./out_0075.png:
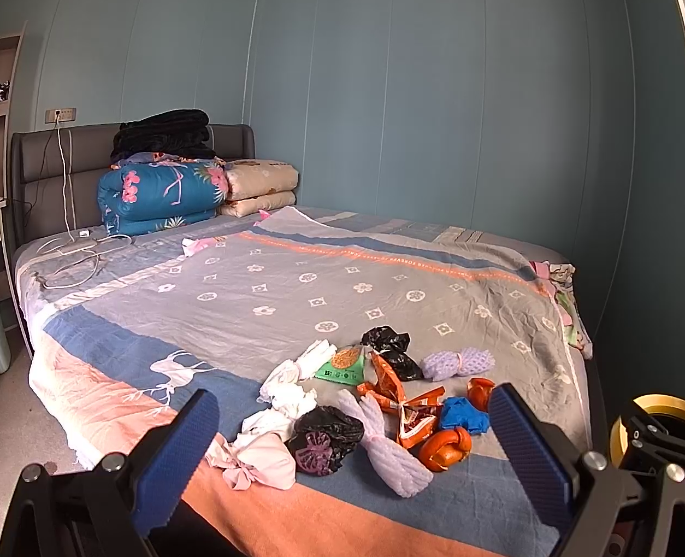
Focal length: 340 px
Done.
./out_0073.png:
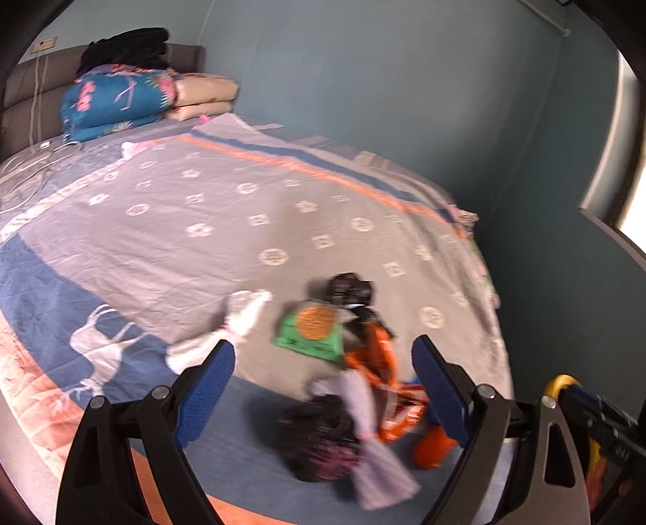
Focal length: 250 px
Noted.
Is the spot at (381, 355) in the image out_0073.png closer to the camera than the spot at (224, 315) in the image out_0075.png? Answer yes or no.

yes

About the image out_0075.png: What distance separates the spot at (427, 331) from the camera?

roughly 63.9 cm

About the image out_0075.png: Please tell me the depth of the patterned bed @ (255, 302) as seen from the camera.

roughly 74.2 cm

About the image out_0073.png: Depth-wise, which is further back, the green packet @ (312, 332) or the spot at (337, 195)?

the spot at (337, 195)

